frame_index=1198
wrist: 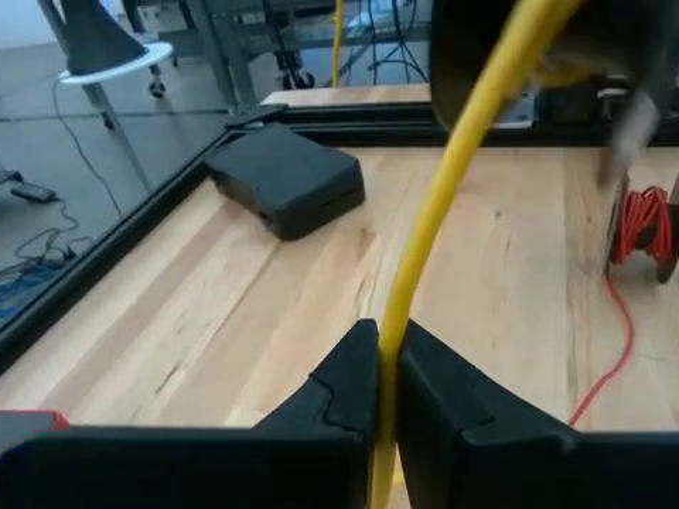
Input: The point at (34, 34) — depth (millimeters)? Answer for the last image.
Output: 4779 mm
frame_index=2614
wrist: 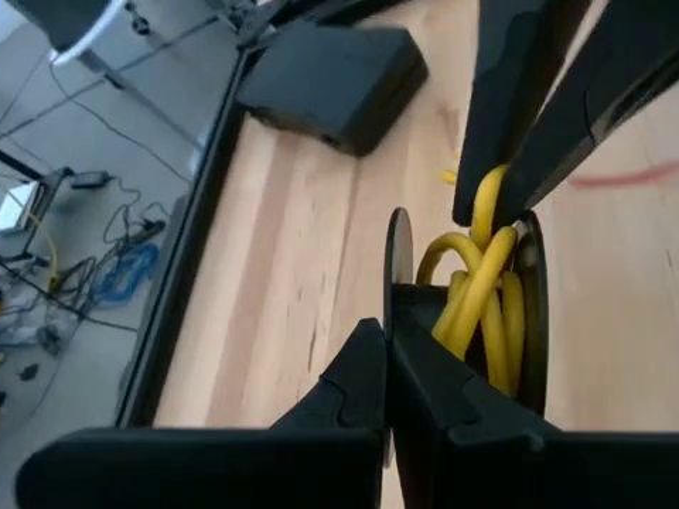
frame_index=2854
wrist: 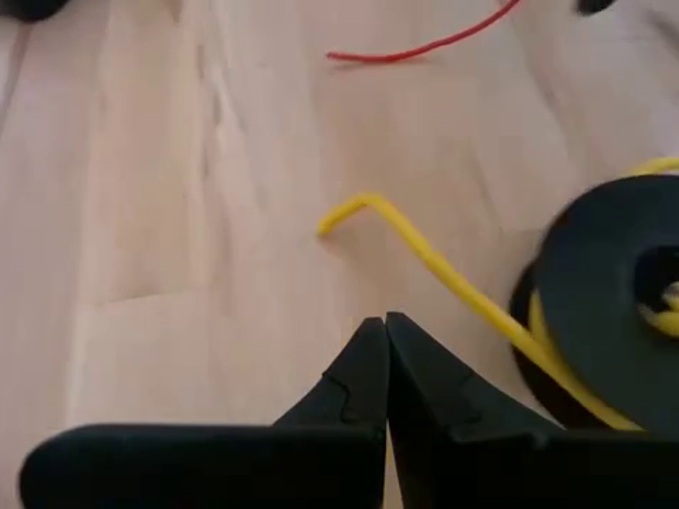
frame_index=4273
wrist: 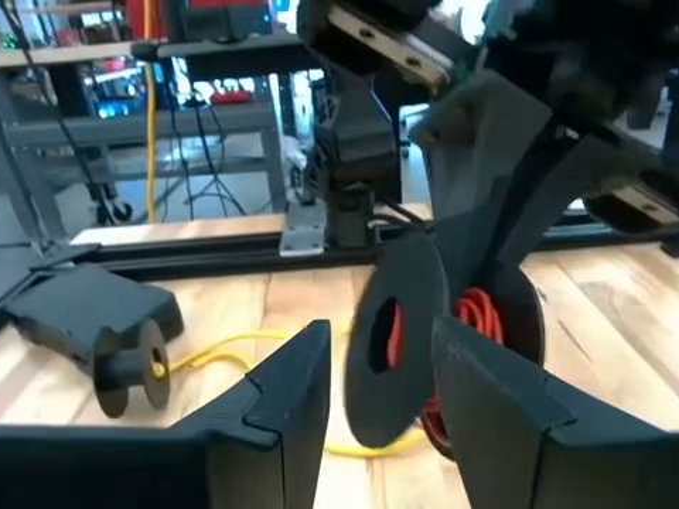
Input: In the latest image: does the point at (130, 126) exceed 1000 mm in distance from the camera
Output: yes
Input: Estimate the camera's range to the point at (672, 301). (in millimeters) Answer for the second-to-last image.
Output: 105 mm
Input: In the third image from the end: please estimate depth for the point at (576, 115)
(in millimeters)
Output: 96 mm
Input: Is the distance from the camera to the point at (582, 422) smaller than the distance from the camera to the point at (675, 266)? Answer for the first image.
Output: yes
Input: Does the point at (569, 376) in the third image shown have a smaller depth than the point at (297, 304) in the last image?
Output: yes
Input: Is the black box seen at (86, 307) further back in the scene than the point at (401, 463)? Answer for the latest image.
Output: yes
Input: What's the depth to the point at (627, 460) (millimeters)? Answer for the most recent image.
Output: 44 mm
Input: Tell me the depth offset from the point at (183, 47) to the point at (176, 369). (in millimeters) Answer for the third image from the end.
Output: -2407 mm
